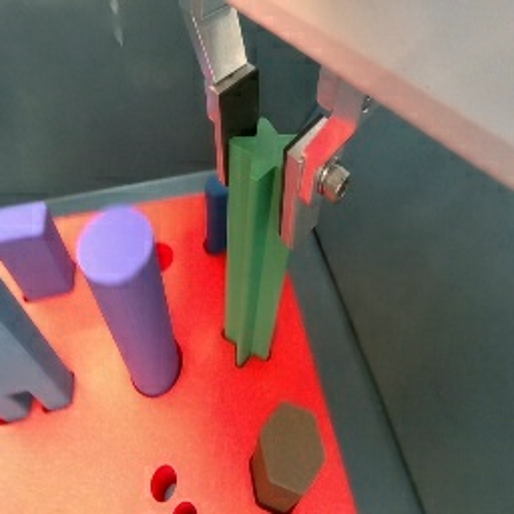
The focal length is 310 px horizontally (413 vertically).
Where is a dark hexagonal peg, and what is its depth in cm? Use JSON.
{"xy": [288, 452], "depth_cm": 15.0}
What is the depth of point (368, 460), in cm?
24.5
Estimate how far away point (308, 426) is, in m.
0.156
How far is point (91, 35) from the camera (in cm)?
28.3
